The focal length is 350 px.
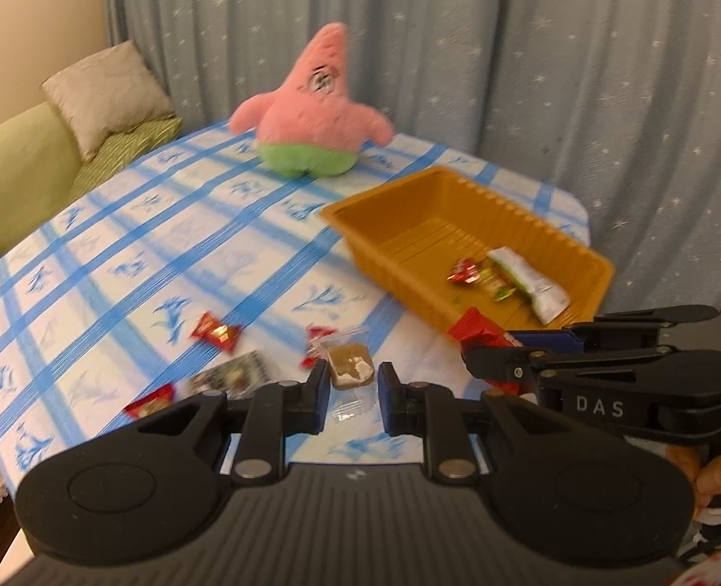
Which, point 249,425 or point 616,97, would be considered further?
point 616,97

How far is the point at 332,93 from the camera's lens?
46.2 cm

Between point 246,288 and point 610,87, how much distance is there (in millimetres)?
732

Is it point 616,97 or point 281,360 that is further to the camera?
point 616,97

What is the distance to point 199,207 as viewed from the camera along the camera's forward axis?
0.470m

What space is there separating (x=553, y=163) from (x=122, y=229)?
0.821 meters

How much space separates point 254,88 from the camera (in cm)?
88.1

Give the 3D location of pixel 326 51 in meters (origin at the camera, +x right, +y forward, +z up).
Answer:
(-0.050, 0.430, 0.362)

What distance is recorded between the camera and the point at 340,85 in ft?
1.549

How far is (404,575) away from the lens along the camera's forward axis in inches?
1.46

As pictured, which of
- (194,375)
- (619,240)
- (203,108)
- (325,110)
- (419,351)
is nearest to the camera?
(194,375)

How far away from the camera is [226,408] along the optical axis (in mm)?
92

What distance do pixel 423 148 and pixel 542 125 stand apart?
273mm

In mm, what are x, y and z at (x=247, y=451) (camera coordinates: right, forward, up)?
(-24, 67, -34)

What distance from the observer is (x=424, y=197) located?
448mm

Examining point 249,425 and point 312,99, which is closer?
point 249,425

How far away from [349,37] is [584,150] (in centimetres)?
59.0

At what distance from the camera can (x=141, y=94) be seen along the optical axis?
96.6 centimetres

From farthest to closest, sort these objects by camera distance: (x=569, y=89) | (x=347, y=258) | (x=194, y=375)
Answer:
1. (x=569, y=89)
2. (x=347, y=258)
3. (x=194, y=375)

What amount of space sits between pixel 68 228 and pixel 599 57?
100.3cm

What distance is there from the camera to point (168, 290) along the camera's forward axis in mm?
355

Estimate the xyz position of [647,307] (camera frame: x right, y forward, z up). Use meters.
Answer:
(0.752, 0.680, -0.043)

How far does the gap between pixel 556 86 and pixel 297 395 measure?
2.482 ft
